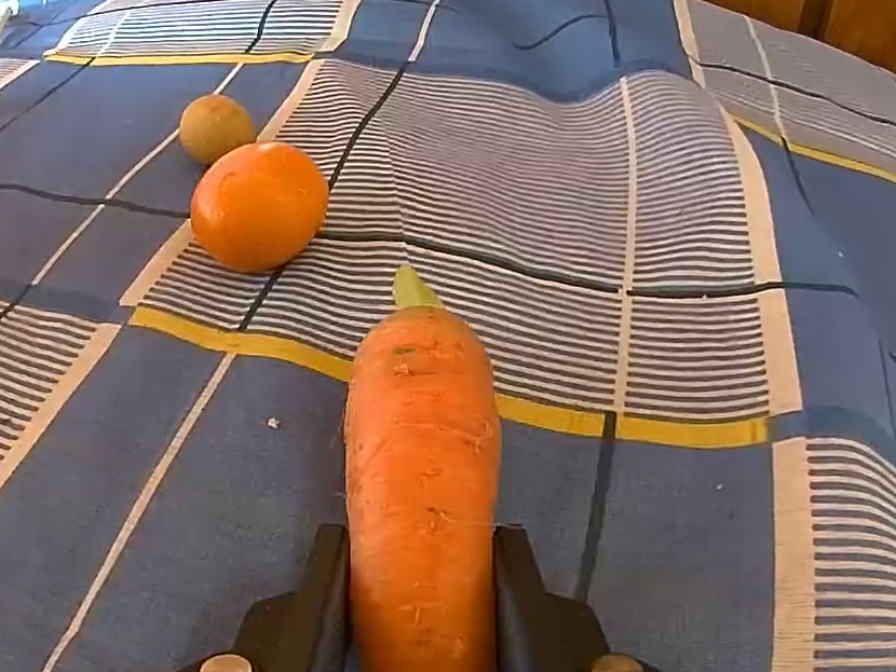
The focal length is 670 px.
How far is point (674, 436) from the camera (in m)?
0.144
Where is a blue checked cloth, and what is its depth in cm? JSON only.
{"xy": [873, 416], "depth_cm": 13.4}
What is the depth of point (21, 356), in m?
0.160
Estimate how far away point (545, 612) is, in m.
0.091
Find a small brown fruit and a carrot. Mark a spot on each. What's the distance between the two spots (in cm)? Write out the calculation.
Small brown fruit: at (214, 124), depth ≈ 20.8 cm
Carrot: at (418, 416), depth ≈ 11.7 cm
Offset in the image plane ≈ 11.5 cm
Depth offset = 20.8 − 11.7 = 9.1 cm
Distance = √(offset in the image plane² + depth offset²) = √(11.5² + 9.1²) = 14.7 cm
